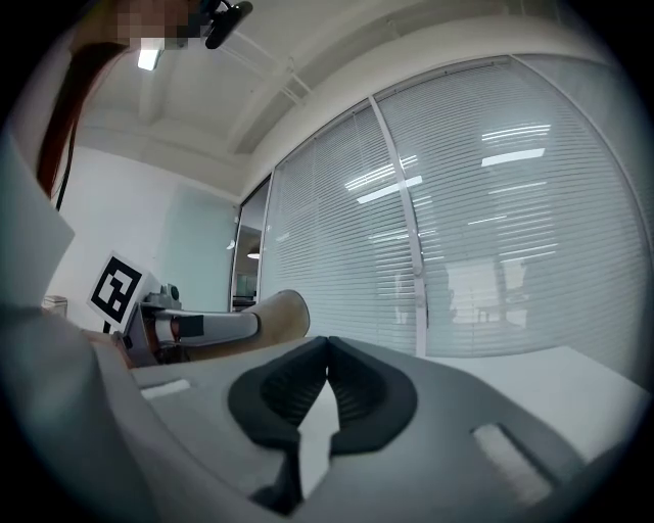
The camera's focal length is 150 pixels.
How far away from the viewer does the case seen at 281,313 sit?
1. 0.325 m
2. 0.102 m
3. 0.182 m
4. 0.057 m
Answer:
3
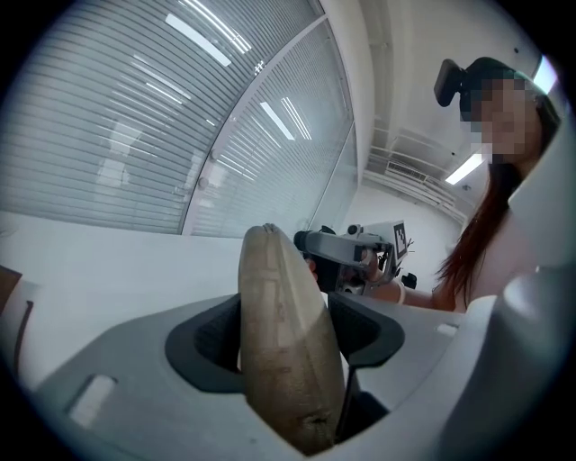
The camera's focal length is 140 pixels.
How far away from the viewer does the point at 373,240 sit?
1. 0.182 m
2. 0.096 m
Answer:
1
